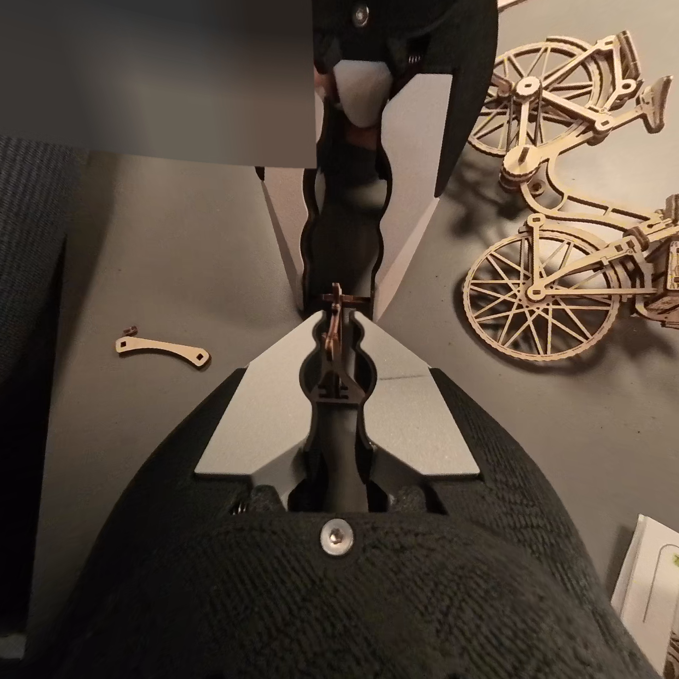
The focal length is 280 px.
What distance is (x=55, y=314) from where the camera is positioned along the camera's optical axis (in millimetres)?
181

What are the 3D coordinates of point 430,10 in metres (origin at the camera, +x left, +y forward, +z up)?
(-0.031, 0.097, 0.113)

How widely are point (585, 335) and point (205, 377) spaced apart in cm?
19.1

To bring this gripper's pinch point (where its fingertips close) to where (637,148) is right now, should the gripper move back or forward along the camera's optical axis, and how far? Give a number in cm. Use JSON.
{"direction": "forward", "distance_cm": 2.3}

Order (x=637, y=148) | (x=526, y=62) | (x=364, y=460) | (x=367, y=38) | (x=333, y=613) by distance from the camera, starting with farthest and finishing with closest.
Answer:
(x=526, y=62) → (x=637, y=148) → (x=367, y=38) → (x=364, y=460) → (x=333, y=613)

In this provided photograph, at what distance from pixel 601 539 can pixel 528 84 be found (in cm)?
22.1

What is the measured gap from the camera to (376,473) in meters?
0.072

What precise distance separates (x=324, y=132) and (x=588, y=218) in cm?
13.3

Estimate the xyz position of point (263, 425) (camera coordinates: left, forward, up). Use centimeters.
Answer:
(2.0, 7.6, -2.3)

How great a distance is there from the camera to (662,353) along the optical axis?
0.139m

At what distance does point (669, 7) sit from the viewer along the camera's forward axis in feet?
0.698

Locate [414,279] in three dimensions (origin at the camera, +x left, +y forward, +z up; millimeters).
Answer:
(-43, 163, 35)

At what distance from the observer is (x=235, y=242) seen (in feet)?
0.597

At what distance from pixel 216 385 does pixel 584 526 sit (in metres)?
0.182

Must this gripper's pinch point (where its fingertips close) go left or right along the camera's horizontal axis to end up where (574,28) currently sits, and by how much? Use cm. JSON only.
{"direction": "right", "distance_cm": 17.8}

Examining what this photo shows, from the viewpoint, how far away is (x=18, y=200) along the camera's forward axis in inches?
5.70

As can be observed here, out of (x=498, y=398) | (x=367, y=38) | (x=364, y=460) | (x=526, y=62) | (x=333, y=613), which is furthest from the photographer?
(x=526, y=62)

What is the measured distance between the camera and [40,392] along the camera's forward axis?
0.566ft

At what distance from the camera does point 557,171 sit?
174 millimetres

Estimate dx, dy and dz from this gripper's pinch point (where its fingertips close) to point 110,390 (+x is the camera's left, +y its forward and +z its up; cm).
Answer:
(12.7, 0.5, -4.2)

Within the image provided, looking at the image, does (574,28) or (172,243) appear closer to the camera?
(172,243)

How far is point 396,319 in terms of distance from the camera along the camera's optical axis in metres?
0.157

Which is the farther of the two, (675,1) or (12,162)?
(675,1)

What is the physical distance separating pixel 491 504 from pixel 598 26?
35.0 centimetres

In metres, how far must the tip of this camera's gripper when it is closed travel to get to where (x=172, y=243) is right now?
0.123

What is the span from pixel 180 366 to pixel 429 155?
0.525 ft
